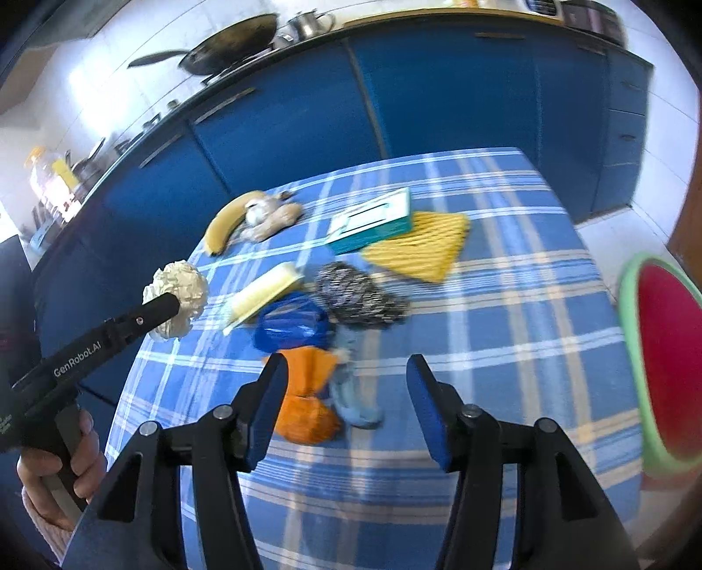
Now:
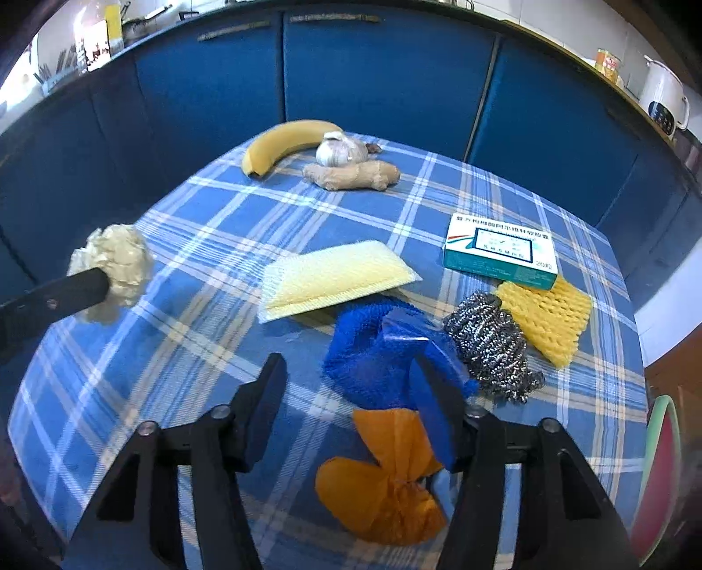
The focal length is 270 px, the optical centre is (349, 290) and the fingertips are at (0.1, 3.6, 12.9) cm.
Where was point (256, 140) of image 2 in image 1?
[208, 229]
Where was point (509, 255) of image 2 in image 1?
[369, 223]
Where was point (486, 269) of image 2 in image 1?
[362, 241]
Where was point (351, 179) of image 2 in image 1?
[269, 228]
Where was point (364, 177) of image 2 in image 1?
[276, 222]
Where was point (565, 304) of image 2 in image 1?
[436, 231]
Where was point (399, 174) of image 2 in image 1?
[302, 206]
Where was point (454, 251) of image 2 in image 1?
[332, 241]
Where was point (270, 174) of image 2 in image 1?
[226, 248]
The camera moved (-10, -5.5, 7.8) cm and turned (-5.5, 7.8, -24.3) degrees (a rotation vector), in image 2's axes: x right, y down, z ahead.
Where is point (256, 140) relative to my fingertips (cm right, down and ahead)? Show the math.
In image 1: (208, 229)
Lens distortion: too large to triangulate
Estimated depth ~ 25.3 cm
Right of the camera ~ -10.3 cm
Down from the camera ~ -16.6 cm
Offset = (right, down, depth) - fingertips = (-10.3, -16.6, 25.3) - (0.1, 3.6, 12.9) = (-10.4, -20.2, 12.4) cm
Is that point where the fingertips would close? no
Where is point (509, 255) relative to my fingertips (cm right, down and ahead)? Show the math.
In image 1: (369, 223)
Lens distortion: too large to triangulate
Estimated depth ~ 16.7 cm
Right of the camera ~ 11.5 cm
Down from the camera ~ -2.5 cm
Offset = (right, down, depth) - fingertips = (11.5, -2.5, 16.7) - (0.1, 3.6, 12.9) = (11.4, -6.1, 3.8) cm
Is that point where the fingertips would close? no
